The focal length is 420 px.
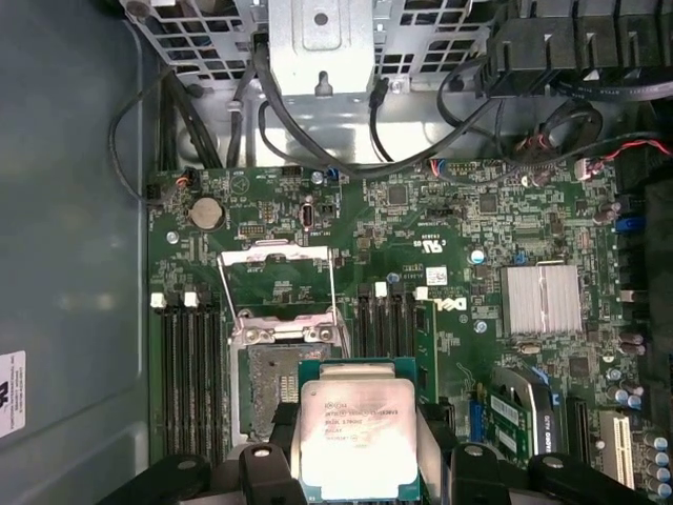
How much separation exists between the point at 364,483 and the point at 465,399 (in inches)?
5.12

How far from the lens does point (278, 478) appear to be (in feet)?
0.311

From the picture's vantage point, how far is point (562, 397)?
26.0cm

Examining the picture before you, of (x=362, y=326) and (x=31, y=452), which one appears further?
(x=362, y=326)

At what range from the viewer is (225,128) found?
0.292 meters

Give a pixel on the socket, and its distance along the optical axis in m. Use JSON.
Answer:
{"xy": [271, 384], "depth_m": 0.260}

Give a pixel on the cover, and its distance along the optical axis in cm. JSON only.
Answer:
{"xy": [276, 276], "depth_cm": 26.7}

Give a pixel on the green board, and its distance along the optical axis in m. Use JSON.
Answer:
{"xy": [473, 233], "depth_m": 0.267}

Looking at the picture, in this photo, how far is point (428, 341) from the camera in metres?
0.236

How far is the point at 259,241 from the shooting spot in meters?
0.261

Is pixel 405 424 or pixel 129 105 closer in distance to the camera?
pixel 405 424

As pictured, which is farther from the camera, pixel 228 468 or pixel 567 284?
pixel 567 284

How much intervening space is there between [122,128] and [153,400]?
16.7 cm

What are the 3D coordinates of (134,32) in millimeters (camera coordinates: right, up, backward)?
(-126, 142, -261)

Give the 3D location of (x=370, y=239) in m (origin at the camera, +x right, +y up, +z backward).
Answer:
(0.023, 0.011, -0.268)

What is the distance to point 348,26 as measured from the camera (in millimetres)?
192

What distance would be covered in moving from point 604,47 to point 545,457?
0.193 meters

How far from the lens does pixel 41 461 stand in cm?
17.2

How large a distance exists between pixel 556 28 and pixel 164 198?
236 millimetres

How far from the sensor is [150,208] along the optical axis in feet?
0.888
